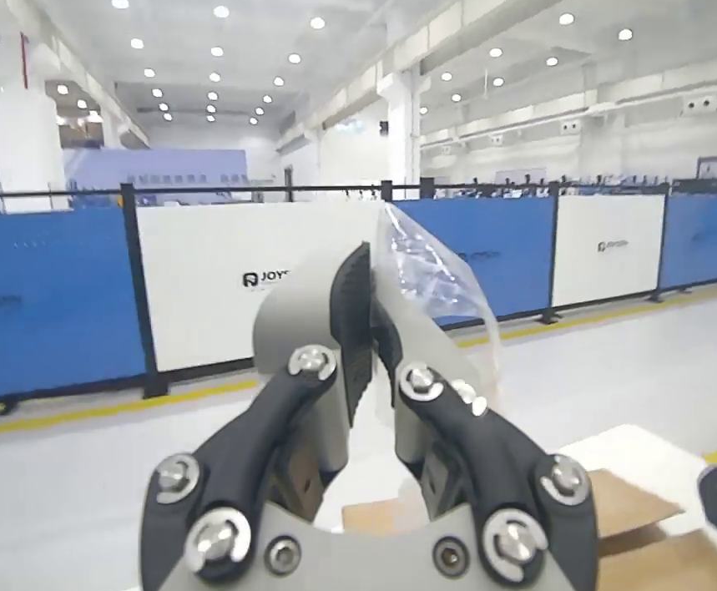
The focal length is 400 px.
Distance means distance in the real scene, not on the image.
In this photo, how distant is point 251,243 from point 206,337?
60.9 cm

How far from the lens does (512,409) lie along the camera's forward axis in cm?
204.4

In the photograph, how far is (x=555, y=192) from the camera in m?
3.001

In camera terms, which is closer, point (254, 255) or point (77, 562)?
point (77, 562)

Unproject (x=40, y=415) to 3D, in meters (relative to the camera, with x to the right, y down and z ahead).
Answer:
(-1.664, 0.627, 2.077)

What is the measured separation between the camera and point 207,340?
7.695 feet

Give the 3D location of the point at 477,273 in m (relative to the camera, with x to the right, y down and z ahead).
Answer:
(0.883, -0.164, 2.928)

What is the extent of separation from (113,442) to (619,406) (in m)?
2.460

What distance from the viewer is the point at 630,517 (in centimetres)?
35.3

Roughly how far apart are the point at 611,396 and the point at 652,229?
214.3cm

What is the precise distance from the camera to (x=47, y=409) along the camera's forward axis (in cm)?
212.1

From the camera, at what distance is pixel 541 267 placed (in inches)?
122.44

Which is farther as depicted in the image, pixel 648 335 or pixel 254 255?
pixel 648 335

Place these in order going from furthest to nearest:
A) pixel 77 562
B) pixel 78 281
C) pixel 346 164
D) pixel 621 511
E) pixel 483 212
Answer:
pixel 346 164
pixel 483 212
pixel 78 281
pixel 77 562
pixel 621 511

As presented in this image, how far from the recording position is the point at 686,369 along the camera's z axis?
2.330m

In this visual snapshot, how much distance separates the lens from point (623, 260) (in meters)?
3.375

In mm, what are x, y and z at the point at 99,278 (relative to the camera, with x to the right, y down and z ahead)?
(-1348, -89, 2066)

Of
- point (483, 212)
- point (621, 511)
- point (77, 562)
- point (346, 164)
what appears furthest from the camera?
point (346, 164)

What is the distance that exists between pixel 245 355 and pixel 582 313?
9.112 feet

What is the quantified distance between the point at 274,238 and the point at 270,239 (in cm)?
2.2

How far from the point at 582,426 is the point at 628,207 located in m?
2.332

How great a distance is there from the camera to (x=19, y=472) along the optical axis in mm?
1639

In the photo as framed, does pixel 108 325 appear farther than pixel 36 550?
Yes
